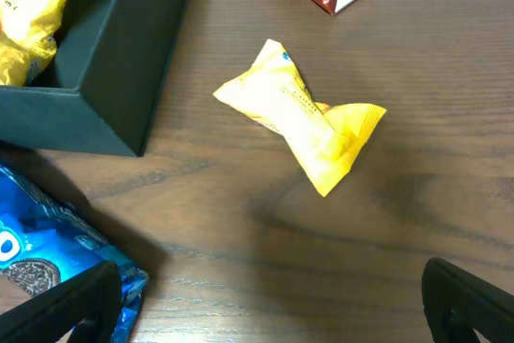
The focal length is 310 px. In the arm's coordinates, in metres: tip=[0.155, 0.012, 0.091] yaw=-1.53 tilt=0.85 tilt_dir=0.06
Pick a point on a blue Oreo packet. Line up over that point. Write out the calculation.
Blue Oreo packet: at (27, 234)
Where the gripper would land: (271, 296)
Offset right in the picture ≈ -0.131 m
Offset up in the picture ≈ 0.028 m
Picture right, in the arm's axes = (cos(yaw), sin(yaw)) = (cos(-1.53), sin(-1.53)) = (0.041, -0.999)
Picture up, in the arm's axes = (-sin(yaw), cos(yaw)) = (0.999, 0.041)
Move = offset right · picture right + offset up · picture up = -0.131 · (0.041, -0.999) + 0.028 · (0.999, 0.041) = (0.023, 0.132) m
Target = tip + move = (0.155, 0.012) + (0.023, 0.132) = (0.178, 0.144) m
Length of the move = √(0.023² + 0.132²) = 0.134 m
Lined up before moving (within 0.02 m)? 0.134 ≥ 0.02, so no
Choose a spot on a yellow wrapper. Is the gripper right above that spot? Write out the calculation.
Yellow wrapper: at (325, 131)
Where the gripper would land: (271, 296)
Offset right in the picture ≈ 0.034 m
Offset up in the picture ≈ 0.091 m
Picture right, in the arm's axes = (cos(yaw), sin(yaw)) = (cos(-1.53), sin(-1.53)) = (0.041, -0.999)
Picture up, in the arm's axes = (-sin(yaw), cos(yaw)) = (0.999, 0.041)
Move = offset right · picture right + offset up · picture up = 0.034 · (0.041, -0.999) + 0.091 · (0.999, 0.041) = (0.092, -0.030) m
Target = tip + move = (0.155, 0.012) + (0.092, -0.030) = (0.247, -0.018) m
Length of the move = √(0.092² + (-0.030)²) = 0.097 m
Lined up (within 0.02 m)? 0.097 ≥ 0.02, so no
